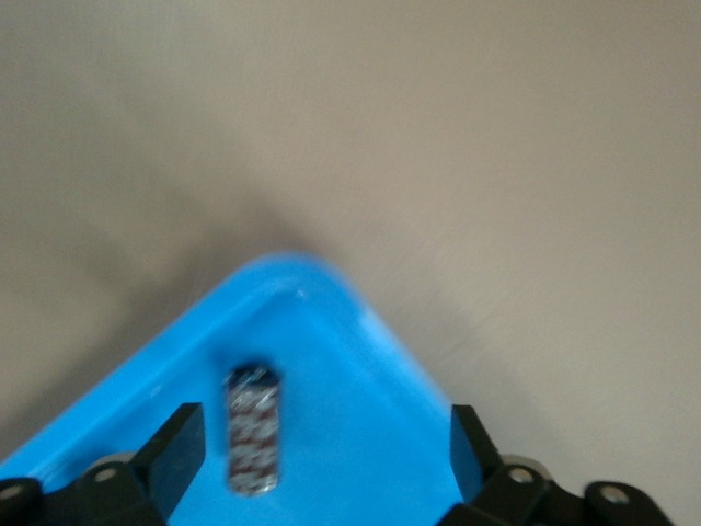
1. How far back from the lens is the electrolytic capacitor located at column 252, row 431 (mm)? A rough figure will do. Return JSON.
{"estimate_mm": 219}
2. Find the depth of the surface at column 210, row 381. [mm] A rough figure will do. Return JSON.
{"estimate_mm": 223}
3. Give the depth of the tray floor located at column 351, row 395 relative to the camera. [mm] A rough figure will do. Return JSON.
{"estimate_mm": 238}
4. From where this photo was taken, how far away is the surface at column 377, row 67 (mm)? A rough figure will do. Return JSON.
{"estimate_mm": 208}
